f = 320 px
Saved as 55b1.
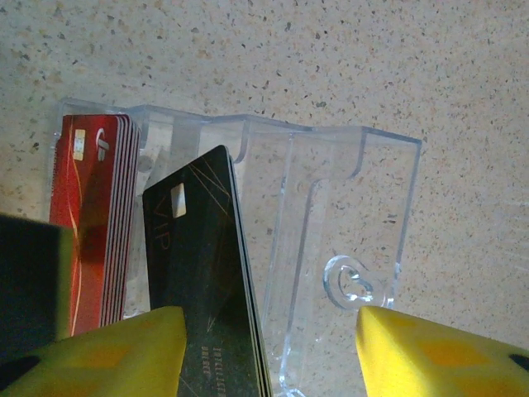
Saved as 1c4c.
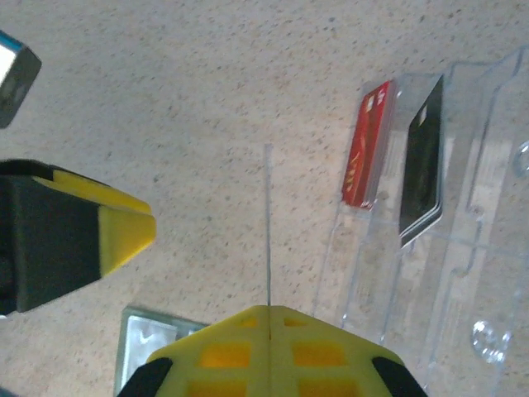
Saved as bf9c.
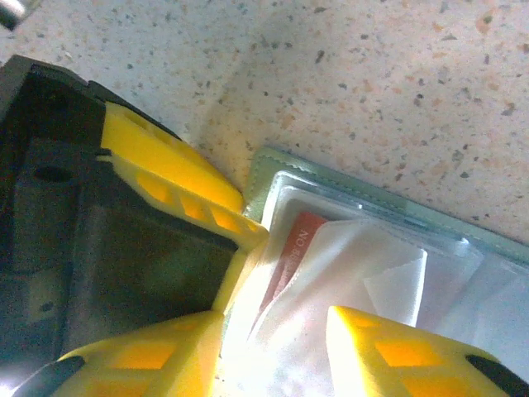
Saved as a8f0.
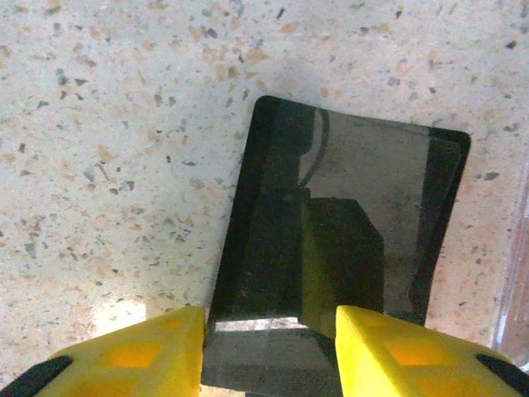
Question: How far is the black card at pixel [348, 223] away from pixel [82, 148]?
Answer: Just about 71mm.

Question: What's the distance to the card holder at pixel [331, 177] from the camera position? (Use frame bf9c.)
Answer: The camera is 118mm from the card holder at pixel [331, 177].

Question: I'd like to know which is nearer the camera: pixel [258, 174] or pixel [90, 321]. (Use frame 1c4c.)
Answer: It's pixel [258, 174].

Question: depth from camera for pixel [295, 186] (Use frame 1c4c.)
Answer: Depth: 284mm.

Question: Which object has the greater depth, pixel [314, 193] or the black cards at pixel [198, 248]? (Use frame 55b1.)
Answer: Pixel [314, 193] is further.

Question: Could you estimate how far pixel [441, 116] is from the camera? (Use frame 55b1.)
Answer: It's about 250mm away.

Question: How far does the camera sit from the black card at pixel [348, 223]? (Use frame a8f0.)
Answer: It's 86mm away.

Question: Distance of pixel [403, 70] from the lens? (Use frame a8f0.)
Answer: Estimated at 78mm.

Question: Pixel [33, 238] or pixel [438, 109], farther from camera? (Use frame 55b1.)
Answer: Pixel [438, 109] is more distant.

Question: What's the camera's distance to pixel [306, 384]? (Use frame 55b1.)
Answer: 223mm, roughly.

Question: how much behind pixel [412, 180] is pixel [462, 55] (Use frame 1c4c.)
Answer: Looks like 46mm.

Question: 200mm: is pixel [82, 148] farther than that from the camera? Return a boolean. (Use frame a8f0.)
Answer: false

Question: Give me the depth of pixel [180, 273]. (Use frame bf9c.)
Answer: Estimated at 77mm.

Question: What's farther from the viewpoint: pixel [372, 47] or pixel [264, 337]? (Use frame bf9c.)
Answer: Pixel [264, 337].

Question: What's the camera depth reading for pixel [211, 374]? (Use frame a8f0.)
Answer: Somewhere near 99mm.

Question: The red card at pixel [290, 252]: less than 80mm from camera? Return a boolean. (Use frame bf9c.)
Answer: false

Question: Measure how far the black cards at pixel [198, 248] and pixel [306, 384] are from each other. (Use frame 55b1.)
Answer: Roughly 172mm in a straight line.

